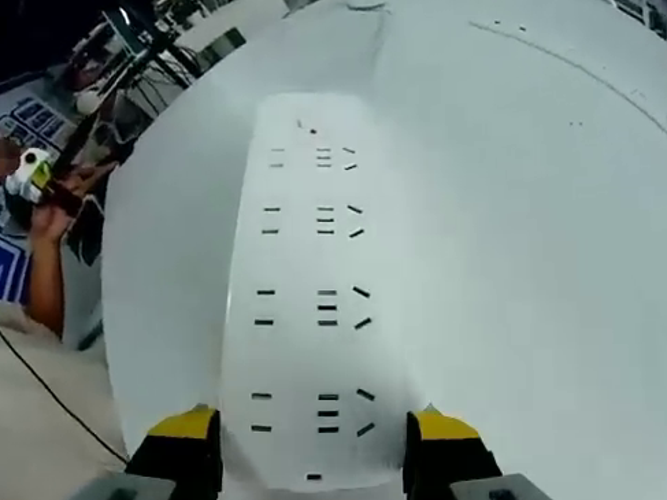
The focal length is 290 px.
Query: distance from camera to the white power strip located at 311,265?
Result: 4.9 inches.
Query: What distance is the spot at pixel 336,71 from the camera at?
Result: Somewhere near 10.8 inches.
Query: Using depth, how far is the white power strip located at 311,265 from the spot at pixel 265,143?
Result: It comes to 3.7 inches.
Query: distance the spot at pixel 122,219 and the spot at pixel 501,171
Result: 17.5 inches or so.
